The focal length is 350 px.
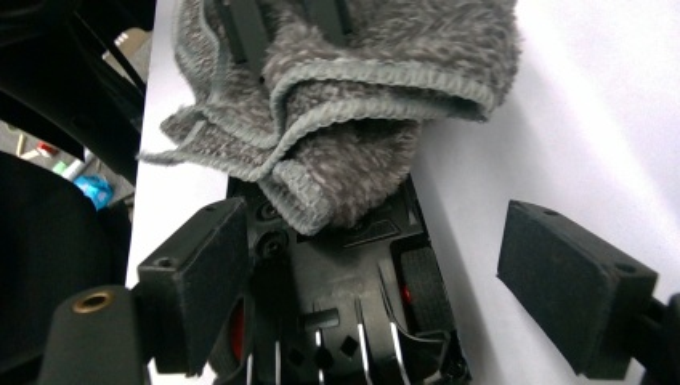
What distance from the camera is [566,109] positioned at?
0.463ft

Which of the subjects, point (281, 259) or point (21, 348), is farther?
point (21, 348)

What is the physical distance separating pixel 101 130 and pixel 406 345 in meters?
0.46

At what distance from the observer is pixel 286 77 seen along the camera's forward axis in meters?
0.10

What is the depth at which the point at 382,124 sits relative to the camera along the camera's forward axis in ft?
0.35

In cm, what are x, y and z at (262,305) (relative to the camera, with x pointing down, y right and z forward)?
(3.1, -2.1, 9.5)

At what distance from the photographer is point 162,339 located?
6.3 centimetres

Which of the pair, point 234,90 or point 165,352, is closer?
point 165,352

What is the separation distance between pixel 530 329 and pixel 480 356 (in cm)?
1.8

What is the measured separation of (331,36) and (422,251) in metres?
0.07

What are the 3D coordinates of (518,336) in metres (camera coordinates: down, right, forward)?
(0.046, 0.058, 0.112)

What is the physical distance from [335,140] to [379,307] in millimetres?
46

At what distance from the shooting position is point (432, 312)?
0.281 ft

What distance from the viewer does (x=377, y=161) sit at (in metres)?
0.10

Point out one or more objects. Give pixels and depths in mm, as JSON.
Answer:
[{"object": "towel", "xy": [345, 105], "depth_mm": 88}]

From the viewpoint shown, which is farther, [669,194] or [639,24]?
[639,24]

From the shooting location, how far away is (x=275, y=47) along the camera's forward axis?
0.345 ft

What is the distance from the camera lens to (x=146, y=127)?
20.8 centimetres
